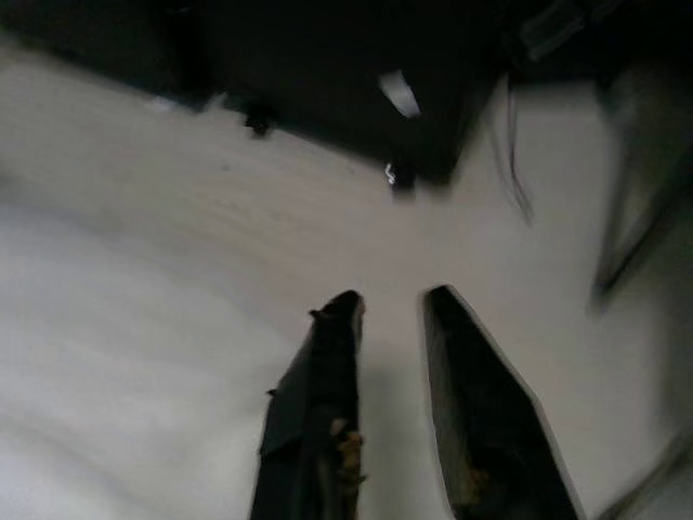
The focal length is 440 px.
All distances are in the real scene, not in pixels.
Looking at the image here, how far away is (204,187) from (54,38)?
1.382 feet

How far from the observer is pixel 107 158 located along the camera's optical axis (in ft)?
2.586

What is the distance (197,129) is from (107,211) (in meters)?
0.217

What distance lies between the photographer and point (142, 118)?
0.831 meters

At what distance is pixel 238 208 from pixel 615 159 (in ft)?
2.140

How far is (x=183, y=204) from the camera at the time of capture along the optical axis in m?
0.735

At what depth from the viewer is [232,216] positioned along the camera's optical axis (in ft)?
2.345

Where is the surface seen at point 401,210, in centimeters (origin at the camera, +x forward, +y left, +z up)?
(71.3, -8.6, 7.0)

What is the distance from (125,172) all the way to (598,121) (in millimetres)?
862

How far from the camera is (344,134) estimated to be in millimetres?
698

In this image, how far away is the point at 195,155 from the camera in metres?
0.787

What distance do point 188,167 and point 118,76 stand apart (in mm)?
278

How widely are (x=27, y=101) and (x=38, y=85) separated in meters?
0.045

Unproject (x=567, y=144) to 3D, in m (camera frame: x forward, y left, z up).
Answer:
(0.783, -0.391, 0.195)

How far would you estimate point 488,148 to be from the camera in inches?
30.61

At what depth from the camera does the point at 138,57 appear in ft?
2.500

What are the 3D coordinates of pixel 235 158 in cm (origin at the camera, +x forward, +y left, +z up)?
(78.1, 19.8, 16.9)

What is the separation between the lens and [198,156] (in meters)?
0.786
